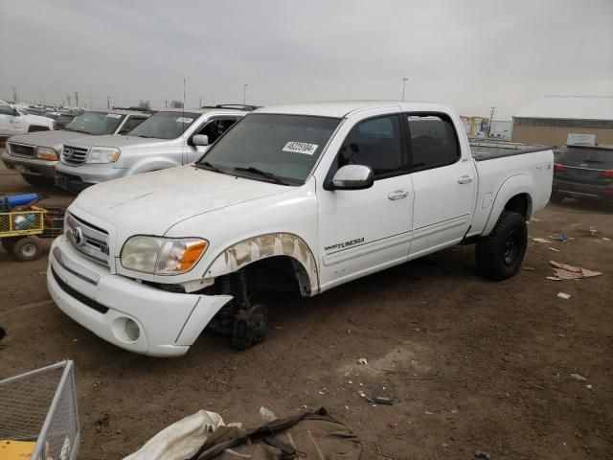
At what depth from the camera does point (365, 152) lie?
3.96 meters

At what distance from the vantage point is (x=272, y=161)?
12.7ft

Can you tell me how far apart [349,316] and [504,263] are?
213 centimetres

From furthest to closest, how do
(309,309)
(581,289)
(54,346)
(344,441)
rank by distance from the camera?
(581,289) > (309,309) > (54,346) > (344,441)

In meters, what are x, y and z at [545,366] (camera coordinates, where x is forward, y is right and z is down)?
(3.61, 1.76, 1.01)

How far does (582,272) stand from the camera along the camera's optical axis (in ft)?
19.4

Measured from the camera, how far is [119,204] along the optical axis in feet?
10.8

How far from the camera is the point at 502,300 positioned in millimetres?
4871

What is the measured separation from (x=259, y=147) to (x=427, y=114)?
1.66 m

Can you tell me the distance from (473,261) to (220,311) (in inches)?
149

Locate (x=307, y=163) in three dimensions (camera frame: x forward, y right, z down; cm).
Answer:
(369, 1, -50)

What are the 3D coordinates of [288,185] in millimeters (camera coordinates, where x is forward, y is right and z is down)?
(3545, -128, -323)

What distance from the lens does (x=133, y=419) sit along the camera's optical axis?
2766 mm

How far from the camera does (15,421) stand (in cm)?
254

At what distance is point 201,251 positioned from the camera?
2.95 m

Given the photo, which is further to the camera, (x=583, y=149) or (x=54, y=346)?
(x=583, y=149)

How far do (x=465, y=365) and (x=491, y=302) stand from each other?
143 cm

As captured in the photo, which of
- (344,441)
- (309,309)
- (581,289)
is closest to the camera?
(344,441)

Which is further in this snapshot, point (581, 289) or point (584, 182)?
point (584, 182)

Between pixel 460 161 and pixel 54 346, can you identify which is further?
pixel 460 161

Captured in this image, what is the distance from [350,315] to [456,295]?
130 centimetres

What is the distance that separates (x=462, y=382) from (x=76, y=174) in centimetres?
596

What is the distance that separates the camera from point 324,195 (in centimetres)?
358
